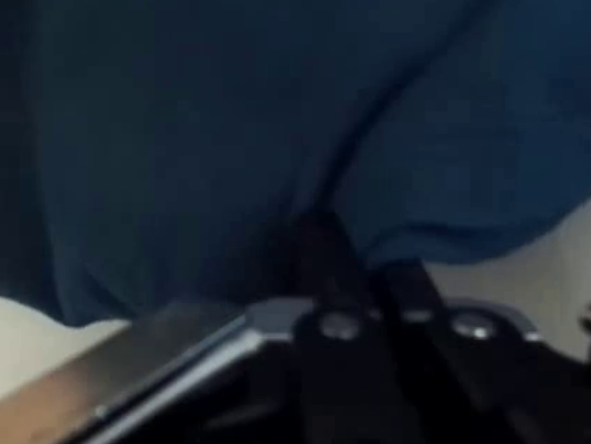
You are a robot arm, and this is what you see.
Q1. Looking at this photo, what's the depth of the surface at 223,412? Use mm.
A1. About 113 millimetres from the camera.

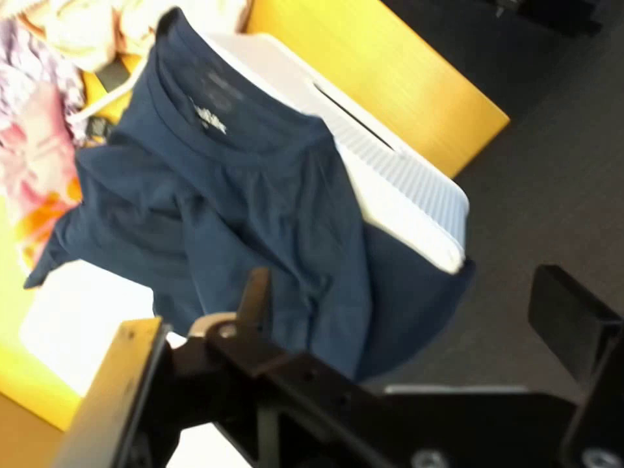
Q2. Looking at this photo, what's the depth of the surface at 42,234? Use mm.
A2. About 563 millimetres from the camera.

